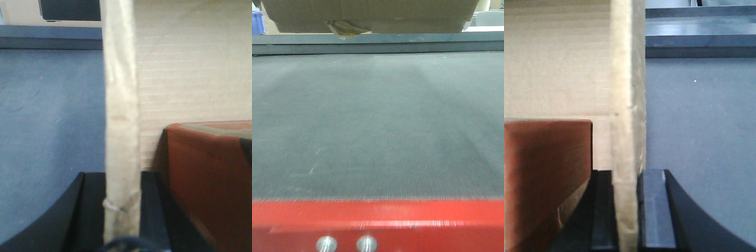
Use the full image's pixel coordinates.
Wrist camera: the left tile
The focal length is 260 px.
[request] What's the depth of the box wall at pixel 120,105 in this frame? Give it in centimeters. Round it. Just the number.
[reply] 8
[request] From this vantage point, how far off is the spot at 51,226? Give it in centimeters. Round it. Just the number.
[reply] 7
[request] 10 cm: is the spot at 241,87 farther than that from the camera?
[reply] yes
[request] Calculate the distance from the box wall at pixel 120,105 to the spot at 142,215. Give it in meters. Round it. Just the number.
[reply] 0.04
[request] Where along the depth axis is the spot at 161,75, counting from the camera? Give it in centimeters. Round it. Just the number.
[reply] 26
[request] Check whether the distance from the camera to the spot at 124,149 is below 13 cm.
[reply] yes
